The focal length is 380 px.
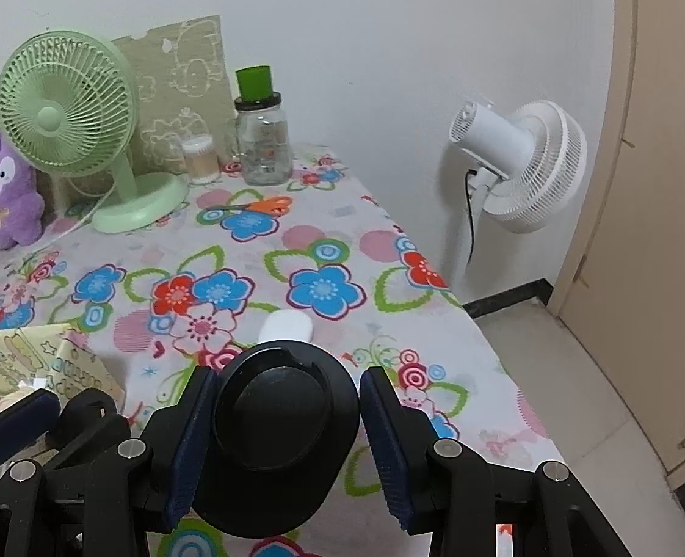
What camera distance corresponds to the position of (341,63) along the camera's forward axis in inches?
24.45

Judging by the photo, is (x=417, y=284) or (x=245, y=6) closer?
(x=417, y=284)

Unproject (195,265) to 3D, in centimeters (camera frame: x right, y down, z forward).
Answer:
(-17.7, -1.6, 42.7)

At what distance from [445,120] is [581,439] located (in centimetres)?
101.5

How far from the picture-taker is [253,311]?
1.206ft

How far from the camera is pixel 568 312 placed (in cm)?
123.3

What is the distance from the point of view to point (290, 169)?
586 millimetres

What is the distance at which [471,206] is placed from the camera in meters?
0.74

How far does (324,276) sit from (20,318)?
0.40 meters

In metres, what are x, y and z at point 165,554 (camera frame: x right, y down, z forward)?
(-0.114, 0.192, 0.185)

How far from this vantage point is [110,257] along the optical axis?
44.7 centimetres

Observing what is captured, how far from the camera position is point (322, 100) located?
0.66 m

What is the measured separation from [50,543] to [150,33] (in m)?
0.68

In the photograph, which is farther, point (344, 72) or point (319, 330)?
point (344, 72)

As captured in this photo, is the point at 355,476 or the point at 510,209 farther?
the point at 510,209

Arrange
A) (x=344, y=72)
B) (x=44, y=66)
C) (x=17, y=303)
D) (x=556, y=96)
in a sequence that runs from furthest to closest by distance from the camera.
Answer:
1. (x=556, y=96)
2. (x=344, y=72)
3. (x=17, y=303)
4. (x=44, y=66)

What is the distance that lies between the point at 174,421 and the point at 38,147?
482mm

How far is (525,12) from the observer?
0.64 meters

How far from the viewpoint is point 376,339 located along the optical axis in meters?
0.34

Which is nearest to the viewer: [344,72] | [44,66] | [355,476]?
[355,476]

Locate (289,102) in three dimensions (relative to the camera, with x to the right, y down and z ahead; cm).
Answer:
(-9.0, -32.6, 63.9)

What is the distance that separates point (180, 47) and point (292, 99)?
228 mm
